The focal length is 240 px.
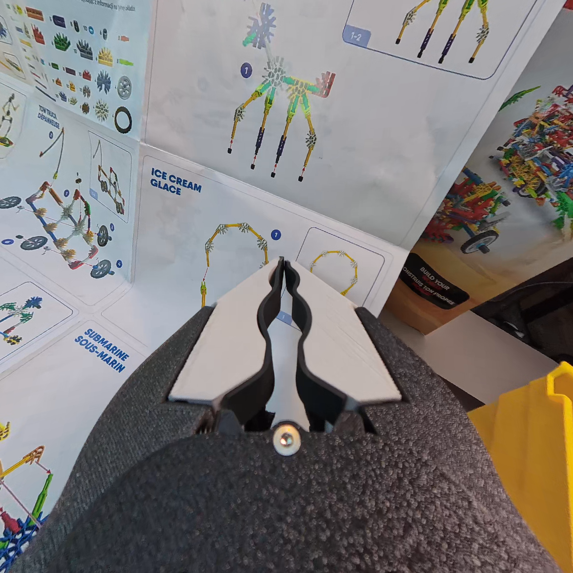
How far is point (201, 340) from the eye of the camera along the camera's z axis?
81 mm

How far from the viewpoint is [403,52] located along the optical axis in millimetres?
112

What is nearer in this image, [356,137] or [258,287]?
[258,287]

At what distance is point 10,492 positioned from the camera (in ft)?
0.387

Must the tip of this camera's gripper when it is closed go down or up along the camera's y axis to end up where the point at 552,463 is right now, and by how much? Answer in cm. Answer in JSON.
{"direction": "down", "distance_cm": 10.3}

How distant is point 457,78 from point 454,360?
0.268m

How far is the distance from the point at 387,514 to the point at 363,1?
18.6 centimetres

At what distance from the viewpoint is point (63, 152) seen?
21.5 cm

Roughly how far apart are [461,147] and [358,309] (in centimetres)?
9.7

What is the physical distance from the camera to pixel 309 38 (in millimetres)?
121

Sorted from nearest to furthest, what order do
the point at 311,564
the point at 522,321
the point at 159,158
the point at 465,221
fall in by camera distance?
the point at 311,564 < the point at 159,158 < the point at 465,221 < the point at 522,321

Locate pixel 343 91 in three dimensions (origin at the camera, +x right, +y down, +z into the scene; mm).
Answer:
(30, -101, 124)

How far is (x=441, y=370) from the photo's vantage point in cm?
25.8

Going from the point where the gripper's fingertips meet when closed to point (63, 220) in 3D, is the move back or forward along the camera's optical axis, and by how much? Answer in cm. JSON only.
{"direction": "forward", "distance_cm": 6.3}

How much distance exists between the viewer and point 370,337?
8.3 centimetres

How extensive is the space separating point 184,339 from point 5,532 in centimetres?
13.8

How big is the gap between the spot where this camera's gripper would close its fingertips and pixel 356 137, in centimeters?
7.9

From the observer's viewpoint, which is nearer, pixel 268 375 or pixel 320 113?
pixel 268 375

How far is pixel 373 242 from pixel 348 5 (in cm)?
11.2

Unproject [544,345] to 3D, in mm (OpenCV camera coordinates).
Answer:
(1774, 404, 1655)

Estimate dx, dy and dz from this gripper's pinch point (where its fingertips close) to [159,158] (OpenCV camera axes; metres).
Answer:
(-0.085, -0.071, 0.008)

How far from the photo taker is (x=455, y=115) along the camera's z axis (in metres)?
0.114

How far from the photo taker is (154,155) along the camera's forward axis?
16.1 centimetres

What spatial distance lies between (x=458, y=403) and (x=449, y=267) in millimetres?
196

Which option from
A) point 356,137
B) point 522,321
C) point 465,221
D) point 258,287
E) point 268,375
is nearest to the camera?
point 268,375

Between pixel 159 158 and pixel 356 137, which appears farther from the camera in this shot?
pixel 159 158

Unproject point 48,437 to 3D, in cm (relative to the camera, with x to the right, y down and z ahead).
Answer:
(-13.2, 8.4, 13.4)
